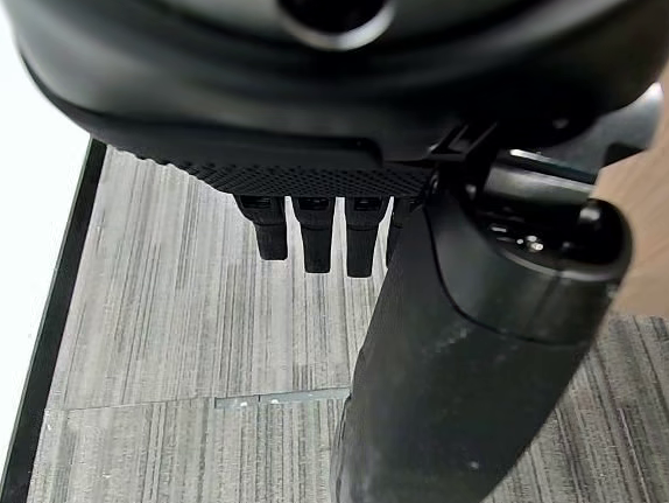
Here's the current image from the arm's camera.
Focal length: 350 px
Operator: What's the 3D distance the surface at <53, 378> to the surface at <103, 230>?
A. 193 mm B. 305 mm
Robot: B.
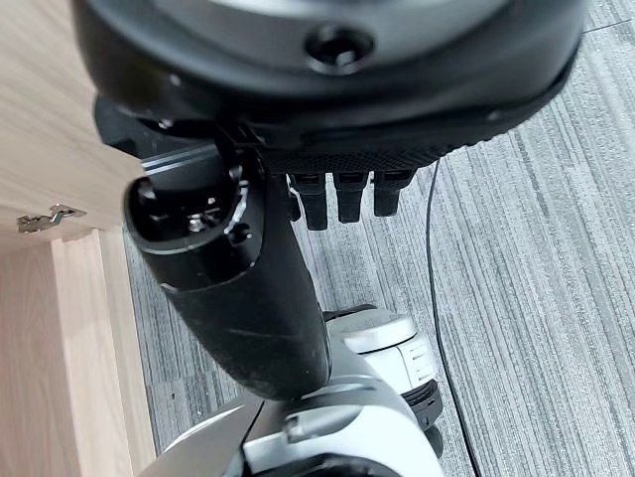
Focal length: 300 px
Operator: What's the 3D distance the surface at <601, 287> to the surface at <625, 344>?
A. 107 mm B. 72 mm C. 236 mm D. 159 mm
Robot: A.
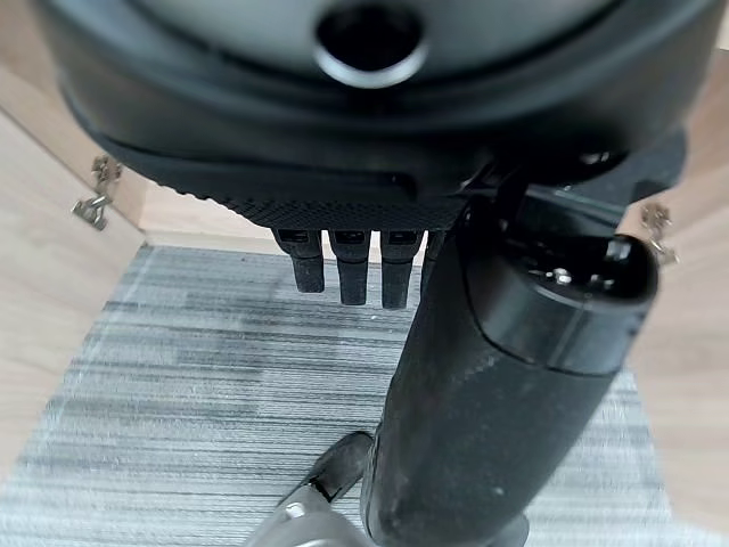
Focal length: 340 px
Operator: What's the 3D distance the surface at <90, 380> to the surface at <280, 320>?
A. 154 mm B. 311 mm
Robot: B.
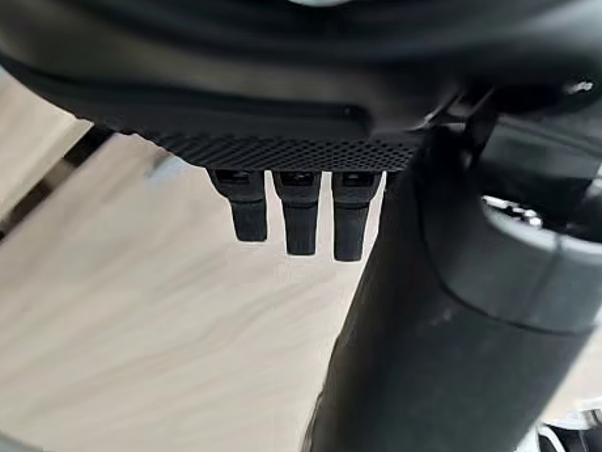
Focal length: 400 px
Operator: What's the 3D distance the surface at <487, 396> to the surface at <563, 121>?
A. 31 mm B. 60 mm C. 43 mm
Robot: C.
